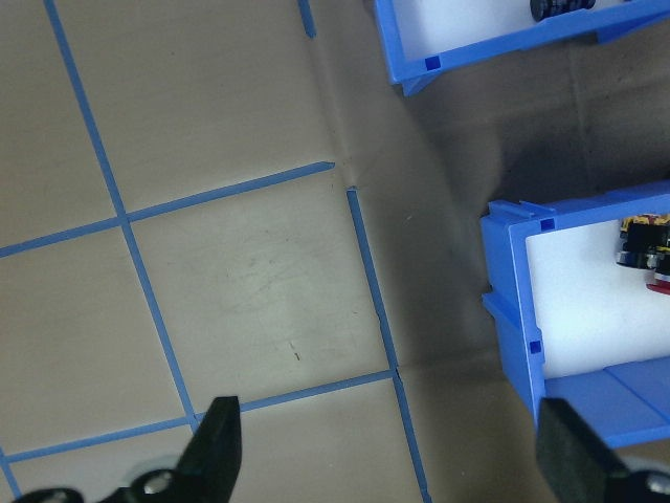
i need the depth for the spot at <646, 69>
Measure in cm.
47.0 cm.
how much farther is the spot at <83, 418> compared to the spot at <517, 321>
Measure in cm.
14.0 cm.
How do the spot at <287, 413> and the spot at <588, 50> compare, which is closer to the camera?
The spot at <588, 50>.
